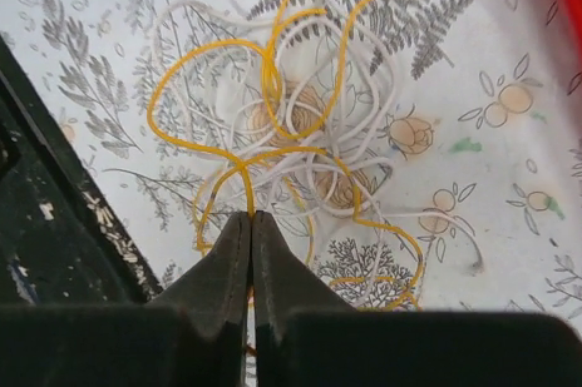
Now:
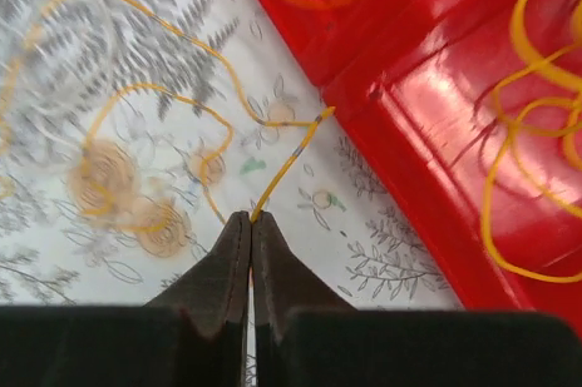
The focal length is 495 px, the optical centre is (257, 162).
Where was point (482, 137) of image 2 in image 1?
out of view
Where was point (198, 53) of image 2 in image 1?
[434, 9]
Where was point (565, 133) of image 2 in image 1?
out of view
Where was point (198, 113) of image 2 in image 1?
[417, 76]
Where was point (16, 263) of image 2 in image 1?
[178, 185]
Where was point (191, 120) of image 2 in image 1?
[406, 82]
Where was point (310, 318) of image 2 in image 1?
on the gripper
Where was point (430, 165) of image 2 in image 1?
out of view
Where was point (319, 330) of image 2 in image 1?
on the gripper
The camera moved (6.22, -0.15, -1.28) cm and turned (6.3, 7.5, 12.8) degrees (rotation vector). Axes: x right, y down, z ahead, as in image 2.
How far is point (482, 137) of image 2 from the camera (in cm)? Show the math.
In image 1: out of view, so can't triangulate
Estimated depth ≈ 20.4 cm
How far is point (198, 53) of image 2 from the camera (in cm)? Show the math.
In image 1: (434, 9)
Lens distortion: small
Without the rotation = (434, 9) rotated by (-6.3, -7.5, -12.8) degrees = (331, 45)
Disparity in x = 331 − 198 = 133 px
Pixels from centre = 331 − 257 = 74 px
Depth = (focal length × move right − pixels from centre × move ahead) / disparity = (495 × 6.22 − 74 × (-1.28)) / 133 = (3078.9 − (-94.72)) / 133 = 3173.62 / 133 = 23.9 cm
